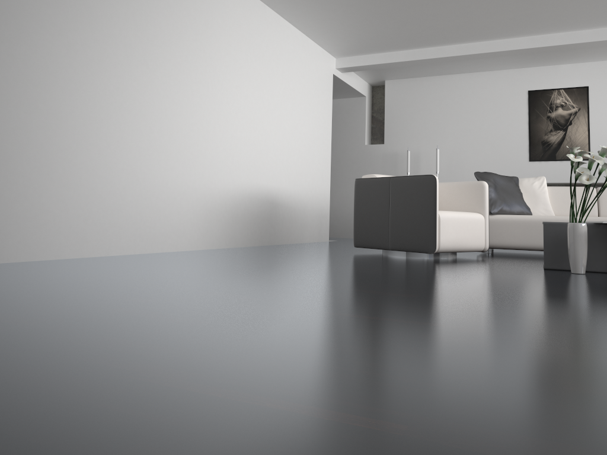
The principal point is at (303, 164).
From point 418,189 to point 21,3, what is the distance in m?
2.98

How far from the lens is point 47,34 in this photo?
10.1 ft

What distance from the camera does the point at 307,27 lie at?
19.9 ft

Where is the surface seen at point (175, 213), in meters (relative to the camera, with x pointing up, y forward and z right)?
(-0.38, 4.10, -1.00)

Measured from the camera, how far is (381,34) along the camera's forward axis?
6.21 meters

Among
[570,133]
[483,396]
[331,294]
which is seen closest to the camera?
[483,396]

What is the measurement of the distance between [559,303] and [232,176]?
10.9 ft

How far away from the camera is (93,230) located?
3.36m

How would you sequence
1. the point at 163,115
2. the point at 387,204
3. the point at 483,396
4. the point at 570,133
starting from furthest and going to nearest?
the point at 570,133, the point at 387,204, the point at 163,115, the point at 483,396

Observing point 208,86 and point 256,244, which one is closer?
point 208,86

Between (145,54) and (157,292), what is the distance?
2384mm

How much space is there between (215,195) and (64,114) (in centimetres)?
167

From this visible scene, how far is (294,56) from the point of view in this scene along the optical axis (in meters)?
6.05

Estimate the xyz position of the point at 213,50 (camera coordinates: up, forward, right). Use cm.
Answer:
(101, 459, -80)

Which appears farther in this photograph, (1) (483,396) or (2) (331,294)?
(2) (331,294)

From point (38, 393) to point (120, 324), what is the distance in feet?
1.75

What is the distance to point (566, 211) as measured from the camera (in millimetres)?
5289

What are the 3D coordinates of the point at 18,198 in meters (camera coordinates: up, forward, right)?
(-0.19, 2.90, -1.58)

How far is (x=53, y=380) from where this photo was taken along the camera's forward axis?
2.91 feet

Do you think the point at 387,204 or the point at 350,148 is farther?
the point at 350,148

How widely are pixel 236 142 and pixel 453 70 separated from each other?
4045 millimetres

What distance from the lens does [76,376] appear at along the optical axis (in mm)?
913

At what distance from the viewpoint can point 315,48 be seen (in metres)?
6.58
